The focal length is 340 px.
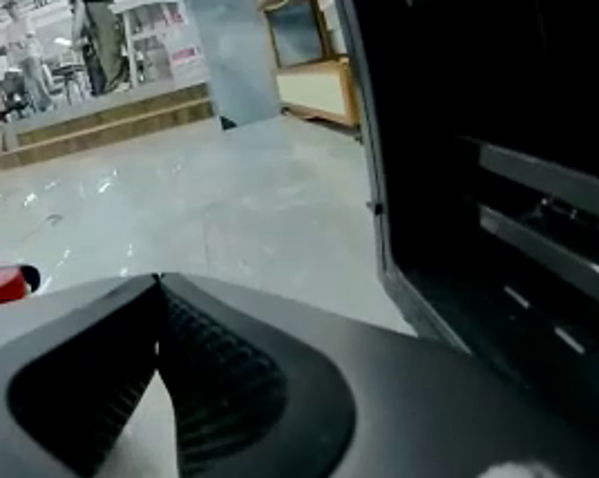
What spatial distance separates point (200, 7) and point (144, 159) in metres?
0.647

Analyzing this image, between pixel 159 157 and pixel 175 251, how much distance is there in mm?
713

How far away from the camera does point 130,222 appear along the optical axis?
0.612 metres

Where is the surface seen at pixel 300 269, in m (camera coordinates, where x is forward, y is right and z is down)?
(0.421, 0.002, 0.035)

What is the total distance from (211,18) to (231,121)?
426mm

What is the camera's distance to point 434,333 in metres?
0.234

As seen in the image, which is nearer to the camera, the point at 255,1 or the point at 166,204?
the point at 166,204

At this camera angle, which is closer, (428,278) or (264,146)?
(428,278)

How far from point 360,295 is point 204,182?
510mm

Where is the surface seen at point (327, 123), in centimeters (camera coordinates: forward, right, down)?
(102.4, 9.7, -33.6)

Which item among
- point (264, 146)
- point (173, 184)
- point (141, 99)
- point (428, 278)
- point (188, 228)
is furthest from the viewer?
point (141, 99)

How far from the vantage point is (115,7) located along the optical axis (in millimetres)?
1868

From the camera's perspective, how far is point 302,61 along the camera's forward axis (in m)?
1.263

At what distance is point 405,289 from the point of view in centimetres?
26.9

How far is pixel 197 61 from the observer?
1.872 metres

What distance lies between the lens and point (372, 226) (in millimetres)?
472

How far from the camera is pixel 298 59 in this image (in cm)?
125.5

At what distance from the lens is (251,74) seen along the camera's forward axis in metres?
1.229

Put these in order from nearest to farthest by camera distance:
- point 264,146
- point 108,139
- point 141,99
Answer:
point 264,146 → point 108,139 → point 141,99

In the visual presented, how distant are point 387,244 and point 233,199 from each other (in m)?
0.405

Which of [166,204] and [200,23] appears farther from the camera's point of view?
[200,23]

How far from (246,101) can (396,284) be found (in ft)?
3.837

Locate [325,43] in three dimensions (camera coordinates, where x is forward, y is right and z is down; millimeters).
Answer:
(1253, 149, -755)
